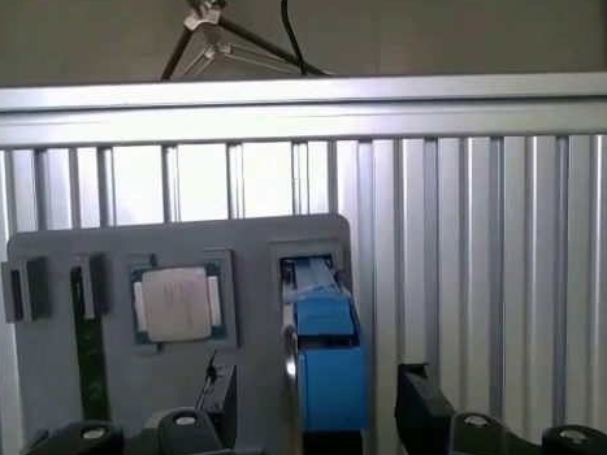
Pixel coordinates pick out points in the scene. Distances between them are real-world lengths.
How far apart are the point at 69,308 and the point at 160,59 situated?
0.88 metres

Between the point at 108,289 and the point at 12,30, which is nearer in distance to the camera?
the point at 108,289

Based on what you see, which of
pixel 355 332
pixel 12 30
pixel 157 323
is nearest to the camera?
pixel 355 332

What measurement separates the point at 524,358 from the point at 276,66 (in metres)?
0.83

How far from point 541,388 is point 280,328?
169mm

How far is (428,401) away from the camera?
118mm

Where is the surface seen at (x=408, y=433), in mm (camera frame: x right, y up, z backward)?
(25, -50, -124)

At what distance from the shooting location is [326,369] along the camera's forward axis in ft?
0.51

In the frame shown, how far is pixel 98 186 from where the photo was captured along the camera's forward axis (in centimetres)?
30.4

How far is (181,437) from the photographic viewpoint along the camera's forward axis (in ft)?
0.30

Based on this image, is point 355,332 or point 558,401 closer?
point 355,332

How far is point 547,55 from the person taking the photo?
1.10m

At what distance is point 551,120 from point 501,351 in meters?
0.15

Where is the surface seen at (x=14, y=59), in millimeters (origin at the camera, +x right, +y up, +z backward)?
(-623, 363, -1058)

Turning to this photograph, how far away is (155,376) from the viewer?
306 millimetres

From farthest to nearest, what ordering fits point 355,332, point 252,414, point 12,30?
point 12,30 → point 252,414 → point 355,332

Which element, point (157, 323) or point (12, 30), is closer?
point (157, 323)

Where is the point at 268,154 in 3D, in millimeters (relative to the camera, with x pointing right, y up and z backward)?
(-22, 45, -309)

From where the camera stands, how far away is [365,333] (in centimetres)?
31.9

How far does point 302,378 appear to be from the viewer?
15.6 cm

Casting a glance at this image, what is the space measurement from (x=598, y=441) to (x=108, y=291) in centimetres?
26.4

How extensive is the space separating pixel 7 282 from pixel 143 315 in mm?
77

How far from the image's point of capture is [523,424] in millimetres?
327
